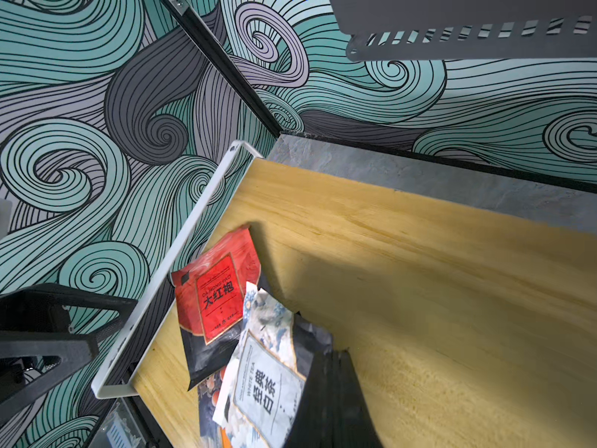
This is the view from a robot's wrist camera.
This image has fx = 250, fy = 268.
lens-to-point (424, 223) distance (m)	0.138
distant one of point (52, 292), point (206, 86)	point (206, 86)
measured depth of point (65, 362) (m)	0.176
depth gap point (42, 75) vs point (210, 377) (m)	0.288
point (443, 378) depth value (m)	0.111
